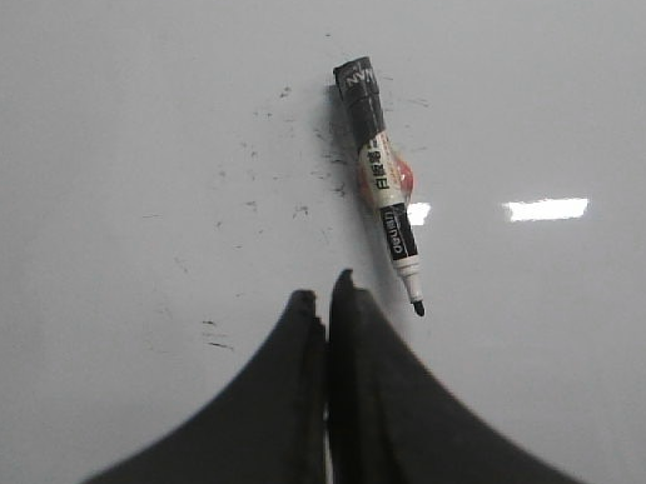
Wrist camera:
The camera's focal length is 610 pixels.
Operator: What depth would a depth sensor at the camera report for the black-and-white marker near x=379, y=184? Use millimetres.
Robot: 317 millimetres
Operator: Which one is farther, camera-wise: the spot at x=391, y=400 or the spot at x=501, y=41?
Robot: the spot at x=501, y=41
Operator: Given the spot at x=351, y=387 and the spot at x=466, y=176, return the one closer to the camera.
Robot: the spot at x=351, y=387
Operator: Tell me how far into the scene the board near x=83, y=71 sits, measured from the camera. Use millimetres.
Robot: 352 millimetres
